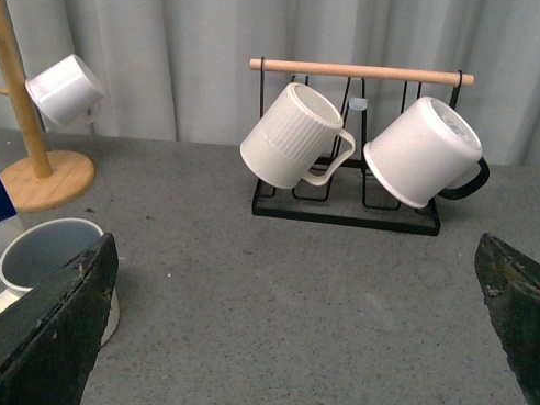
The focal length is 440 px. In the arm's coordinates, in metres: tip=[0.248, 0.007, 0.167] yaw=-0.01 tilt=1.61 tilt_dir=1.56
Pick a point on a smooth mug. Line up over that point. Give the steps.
Smooth mug: pixel (428, 147)
Where the gripper would land: below the picture
Offset right in the picture ~ 0.162 m
Offset up in the picture ~ 0.305 m
Picture right, in the arm's axes = (cos(yaw), sin(yaw)) = (cos(-0.01), sin(-0.01)) = (1.000, -0.010)
Picture up, in the arm's axes = (-sin(yaw), cos(yaw)) = (0.010, 1.000)
Move = offset right * picture right + offset up * picture up = 0.162 * (1.000, -0.010) + 0.305 * (0.010, 1.000) = (0.165, 0.303) m
New position = tip + move = (0.248, 0.007) + (0.165, 0.303) = (0.413, 0.310) m
Length of the move = sqrt(0.165**2 + 0.303**2) = 0.345 m
Lined up before the move (within 0.02 m)? 0.345 >= 0.02, so no
